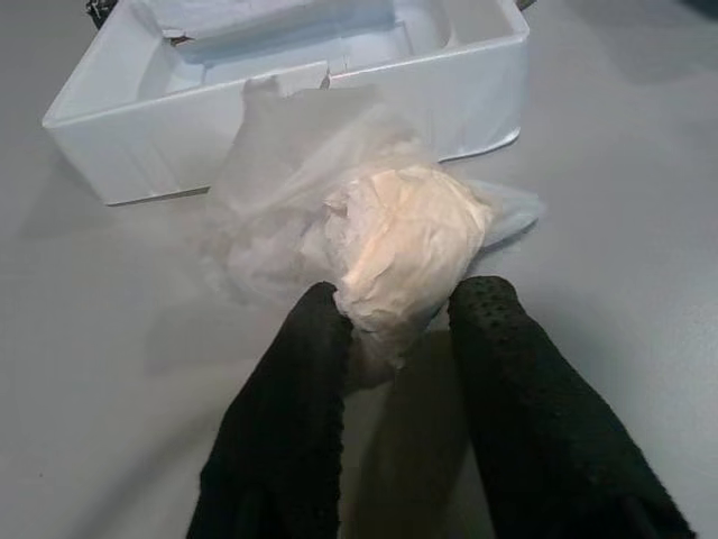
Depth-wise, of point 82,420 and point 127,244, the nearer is point 82,420.
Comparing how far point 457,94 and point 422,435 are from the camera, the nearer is point 422,435.
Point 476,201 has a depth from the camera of 10.9 cm.
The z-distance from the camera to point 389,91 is 12.3 cm.
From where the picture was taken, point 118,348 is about 12.1 cm away.
